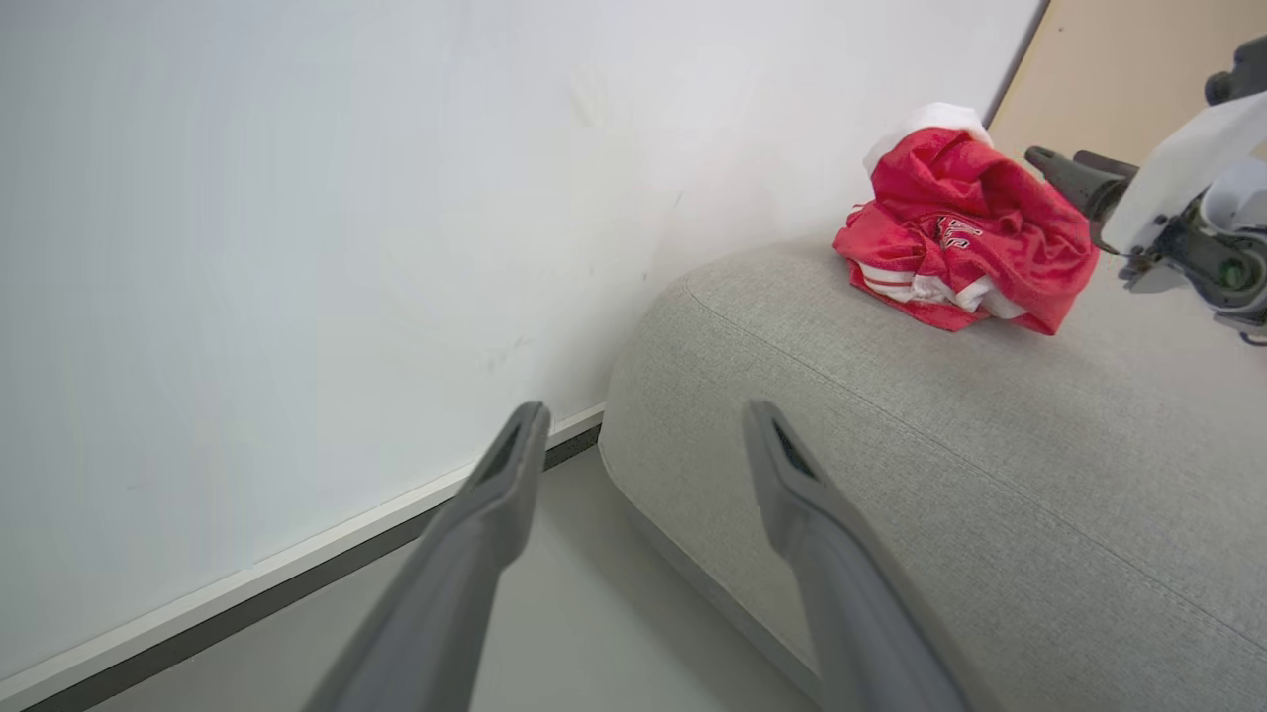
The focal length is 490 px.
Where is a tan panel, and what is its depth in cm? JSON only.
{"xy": [1118, 79], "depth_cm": 88.6}
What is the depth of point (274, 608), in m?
0.448
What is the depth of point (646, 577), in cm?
55.7
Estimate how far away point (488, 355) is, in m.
0.488
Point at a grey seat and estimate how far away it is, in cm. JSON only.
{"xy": [940, 445], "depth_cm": 30.6}
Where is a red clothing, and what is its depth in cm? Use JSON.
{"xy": [966, 233], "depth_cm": 36.4}
